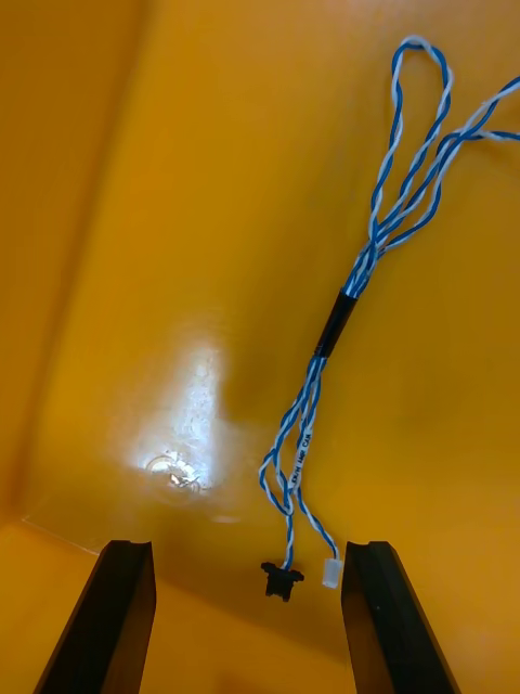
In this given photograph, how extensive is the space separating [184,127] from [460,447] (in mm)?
127

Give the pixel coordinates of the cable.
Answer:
(359,271)

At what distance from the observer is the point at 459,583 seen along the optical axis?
5.80 inches

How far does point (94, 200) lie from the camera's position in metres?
0.129

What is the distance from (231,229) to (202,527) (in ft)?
0.352

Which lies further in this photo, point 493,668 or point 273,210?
point 493,668

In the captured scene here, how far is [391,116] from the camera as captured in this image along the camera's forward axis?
11.1 cm

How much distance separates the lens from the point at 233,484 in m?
0.150

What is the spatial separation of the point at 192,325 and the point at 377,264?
0.194ft

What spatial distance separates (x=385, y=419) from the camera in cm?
13.5

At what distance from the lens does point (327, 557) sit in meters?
0.153

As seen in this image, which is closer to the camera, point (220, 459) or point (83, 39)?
point (83, 39)

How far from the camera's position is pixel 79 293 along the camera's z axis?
0.140 m

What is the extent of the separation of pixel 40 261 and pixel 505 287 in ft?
0.432

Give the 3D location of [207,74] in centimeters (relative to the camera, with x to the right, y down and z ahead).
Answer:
(-1.2, -7.4, 11.5)

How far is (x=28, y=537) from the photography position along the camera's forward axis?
0.165m

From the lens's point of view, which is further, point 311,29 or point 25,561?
point 25,561

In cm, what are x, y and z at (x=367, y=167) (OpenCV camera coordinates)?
(3.2, -4.9, 11.5)
